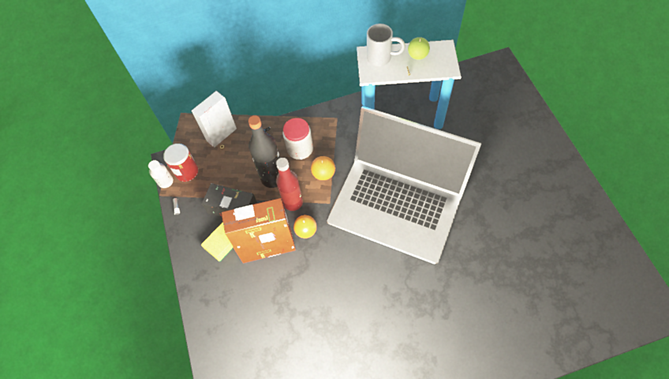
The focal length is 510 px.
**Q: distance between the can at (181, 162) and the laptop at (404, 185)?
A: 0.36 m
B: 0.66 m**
B: 0.66 m

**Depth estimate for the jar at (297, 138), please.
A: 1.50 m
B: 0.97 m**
A: 1.50 m

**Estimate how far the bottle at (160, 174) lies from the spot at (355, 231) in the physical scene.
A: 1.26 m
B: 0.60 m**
B: 0.60 m

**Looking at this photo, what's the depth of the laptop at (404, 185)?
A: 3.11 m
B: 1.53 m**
B: 1.53 m

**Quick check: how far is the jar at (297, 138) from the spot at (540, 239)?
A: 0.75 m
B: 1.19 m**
A: 0.75 m

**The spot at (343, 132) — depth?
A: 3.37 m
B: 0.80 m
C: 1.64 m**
C: 1.64 m

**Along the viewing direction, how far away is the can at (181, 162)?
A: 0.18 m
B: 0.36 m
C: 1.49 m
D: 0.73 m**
C: 1.49 m

